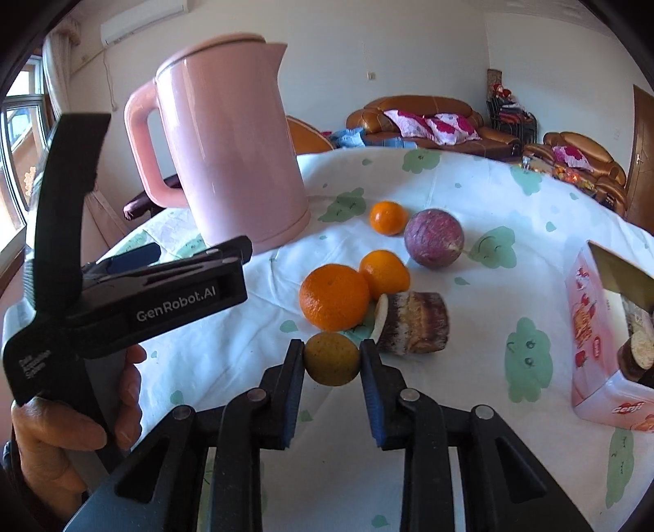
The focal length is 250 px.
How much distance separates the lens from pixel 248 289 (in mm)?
216

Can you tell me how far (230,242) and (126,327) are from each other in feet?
0.281

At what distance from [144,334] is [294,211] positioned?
21.3 cm

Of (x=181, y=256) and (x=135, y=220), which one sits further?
(x=135, y=220)

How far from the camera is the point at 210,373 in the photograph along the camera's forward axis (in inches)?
6.12

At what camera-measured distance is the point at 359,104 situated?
216.7 centimetres

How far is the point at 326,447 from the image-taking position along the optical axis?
0.371 ft

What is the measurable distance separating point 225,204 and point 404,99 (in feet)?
9.291

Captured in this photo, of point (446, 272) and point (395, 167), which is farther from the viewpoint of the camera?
point (395, 167)

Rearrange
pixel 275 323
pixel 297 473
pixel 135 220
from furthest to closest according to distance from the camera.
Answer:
pixel 135 220
pixel 275 323
pixel 297 473

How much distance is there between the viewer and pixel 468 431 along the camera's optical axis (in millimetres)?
60

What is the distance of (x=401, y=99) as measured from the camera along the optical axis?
2103 millimetres

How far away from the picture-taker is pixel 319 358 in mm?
107

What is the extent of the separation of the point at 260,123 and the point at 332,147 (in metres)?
1.003

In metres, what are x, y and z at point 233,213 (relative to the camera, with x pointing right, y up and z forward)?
(-0.096, 0.069, 0.231)

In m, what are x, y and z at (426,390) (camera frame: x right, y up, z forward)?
(0.056, -0.063, 0.129)

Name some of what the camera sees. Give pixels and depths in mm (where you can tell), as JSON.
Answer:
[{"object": "purple passion fruit", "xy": [434, 238], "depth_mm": 179}, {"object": "small yellow-brown round fruit", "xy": [331, 359], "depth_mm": 106}, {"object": "pink tin box", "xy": [593, 327]}, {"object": "counter", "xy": [470, 327], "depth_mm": 155}]

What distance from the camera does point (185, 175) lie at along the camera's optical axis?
214mm
